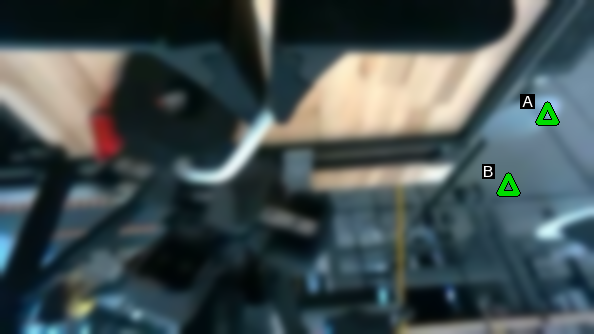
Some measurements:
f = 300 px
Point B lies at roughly 8ft from the camera.
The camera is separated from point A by 5ft.
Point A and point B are 3ft apart.
